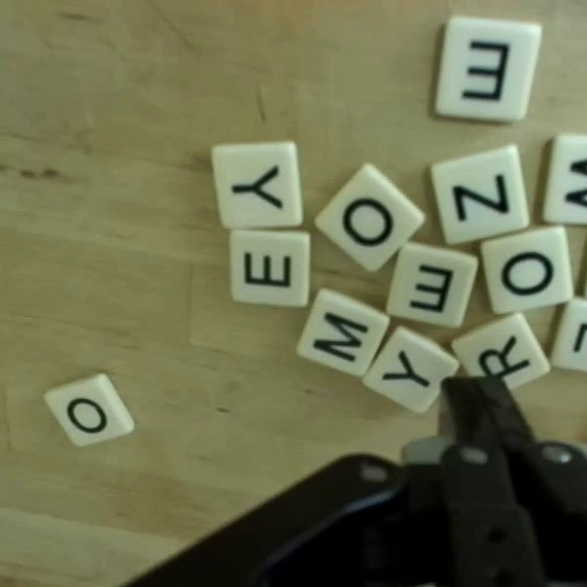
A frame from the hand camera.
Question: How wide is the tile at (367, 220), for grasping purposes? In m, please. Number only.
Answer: 0.019

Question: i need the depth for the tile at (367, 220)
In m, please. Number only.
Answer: 0.162

